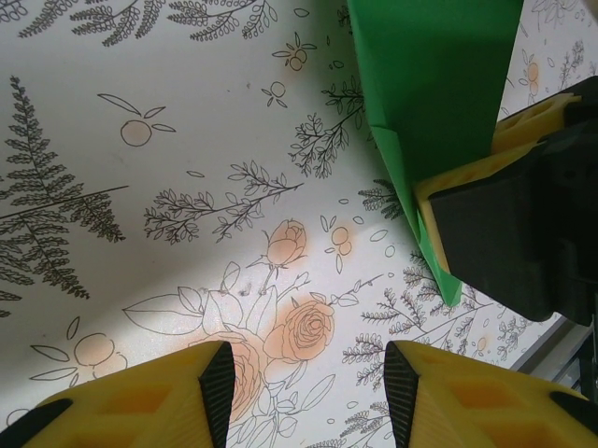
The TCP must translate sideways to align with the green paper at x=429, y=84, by 1.9 in to the right.
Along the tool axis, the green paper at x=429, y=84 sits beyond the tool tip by 3.2 in.
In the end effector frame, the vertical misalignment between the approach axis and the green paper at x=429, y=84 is 2.3 in up.
